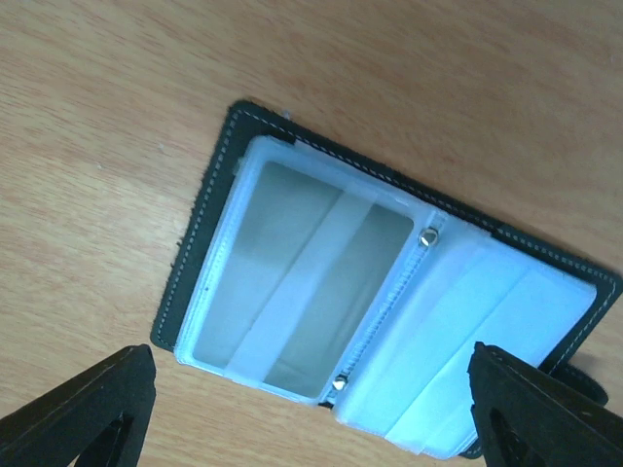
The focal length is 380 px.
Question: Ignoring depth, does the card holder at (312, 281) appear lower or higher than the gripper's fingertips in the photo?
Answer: higher

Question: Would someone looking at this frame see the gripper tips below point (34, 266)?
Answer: yes

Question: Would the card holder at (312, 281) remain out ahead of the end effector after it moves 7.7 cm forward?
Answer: no

